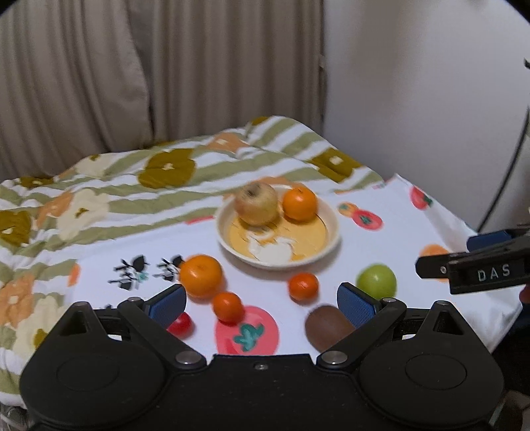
Can I get the width of the orange near (x=201, y=273)? A rough figure will do.
=> For the orange near (x=201, y=273), the width is 55 mm.
